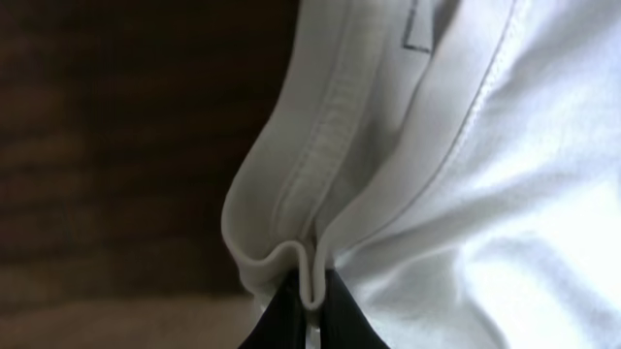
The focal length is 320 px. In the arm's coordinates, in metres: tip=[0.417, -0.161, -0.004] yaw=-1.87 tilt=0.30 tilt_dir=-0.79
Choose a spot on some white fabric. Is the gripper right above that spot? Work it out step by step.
White fabric: at (428, 179)
Going straight down, the gripper lands at: (308, 282)
Error right in the picture ≈ 0.034 m
Error up in the picture ≈ 0.032 m
Picture right, in the arm's axes = (cos(yaw), sin(yaw)) = (cos(-1.87), sin(-1.87)) = (-0.295, -0.956)
Picture up, in the arm's axes = (-sin(yaw), cos(yaw)) = (0.956, -0.295)
Move = error right × picture right + error up × picture up = 0.034 × (-0.295, -0.956) + 0.032 × (0.956, -0.295) = (0.021, -0.042) m
Target = tip + move = (0.417, -0.161) + (0.021, -0.042) = (0.438, -0.203) m
Length of the move = √(0.021² + (-0.042)²) = 0.047 m
Lined up (within 0.02 m)? 0.047 ≥ 0.02, so no
